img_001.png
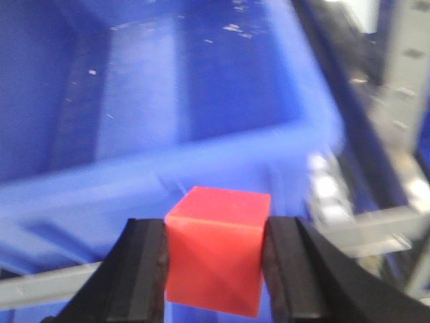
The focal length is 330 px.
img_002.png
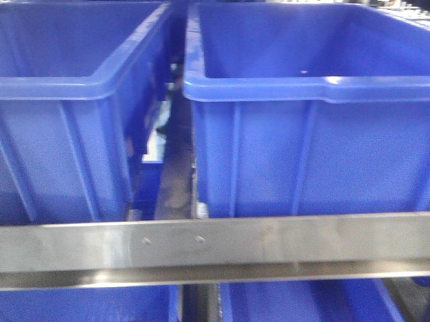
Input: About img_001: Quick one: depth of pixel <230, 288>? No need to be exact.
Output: It's roughly 4 inches from the lens.
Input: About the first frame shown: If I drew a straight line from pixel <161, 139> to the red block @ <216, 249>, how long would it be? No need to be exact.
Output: It comes to 14 inches.
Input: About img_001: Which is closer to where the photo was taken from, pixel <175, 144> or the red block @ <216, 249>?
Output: The red block @ <216, 249> is the nearer one.
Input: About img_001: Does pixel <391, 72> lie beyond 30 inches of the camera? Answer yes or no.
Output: no
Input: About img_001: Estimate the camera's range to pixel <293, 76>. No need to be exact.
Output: Looks like 9 inches.
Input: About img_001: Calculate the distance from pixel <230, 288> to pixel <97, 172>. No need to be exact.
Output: Roughly 6 inches in a straight line.
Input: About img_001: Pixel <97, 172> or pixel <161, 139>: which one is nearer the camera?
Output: The closer one is pixel <97, 172>.
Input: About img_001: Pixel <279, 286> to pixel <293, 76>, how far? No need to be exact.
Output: About 7 inches, straight-line.
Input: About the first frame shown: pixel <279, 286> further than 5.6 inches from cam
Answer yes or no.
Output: no
